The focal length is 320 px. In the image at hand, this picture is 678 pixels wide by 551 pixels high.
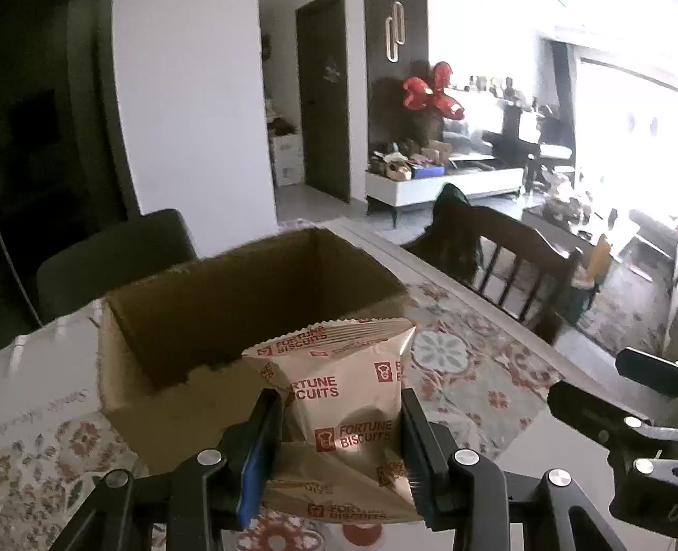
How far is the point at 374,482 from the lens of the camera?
0.087 m

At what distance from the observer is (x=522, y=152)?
3.082 metres

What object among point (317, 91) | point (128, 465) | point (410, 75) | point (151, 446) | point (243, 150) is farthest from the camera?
point (317, 91)

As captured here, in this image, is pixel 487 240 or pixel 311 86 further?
pixel 311 86

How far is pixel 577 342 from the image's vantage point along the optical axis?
1.345 m

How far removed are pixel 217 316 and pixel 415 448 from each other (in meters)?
0.283

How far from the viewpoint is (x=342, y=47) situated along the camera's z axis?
2.305 metres

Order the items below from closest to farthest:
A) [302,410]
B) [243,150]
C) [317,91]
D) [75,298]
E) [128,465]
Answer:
[302,410], [128,465], [75,298], [243,150], [317,91]

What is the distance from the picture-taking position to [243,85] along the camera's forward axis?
1138 millimetres

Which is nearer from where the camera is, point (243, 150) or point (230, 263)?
point (230, 263)

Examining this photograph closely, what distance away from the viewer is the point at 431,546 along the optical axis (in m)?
0.187

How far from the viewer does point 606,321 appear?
1470 millimetres

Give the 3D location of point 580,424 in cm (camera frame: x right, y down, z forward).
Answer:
(10.2, 5.8, 9.6)

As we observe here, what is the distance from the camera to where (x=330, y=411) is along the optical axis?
9.3 cm

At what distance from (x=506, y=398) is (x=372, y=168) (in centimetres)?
240.5

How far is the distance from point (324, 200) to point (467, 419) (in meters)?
2.975

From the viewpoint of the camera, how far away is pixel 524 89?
2.993 m

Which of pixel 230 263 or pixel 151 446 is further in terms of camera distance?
pixel 230 263

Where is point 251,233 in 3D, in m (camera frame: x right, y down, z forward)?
(-0.408, -0.203, 1.480)

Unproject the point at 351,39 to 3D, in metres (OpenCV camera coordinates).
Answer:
(0.100, -1.950, 2.132)

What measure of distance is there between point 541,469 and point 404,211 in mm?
2379

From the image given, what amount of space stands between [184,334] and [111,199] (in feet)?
4.054

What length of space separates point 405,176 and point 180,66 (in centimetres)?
170.9
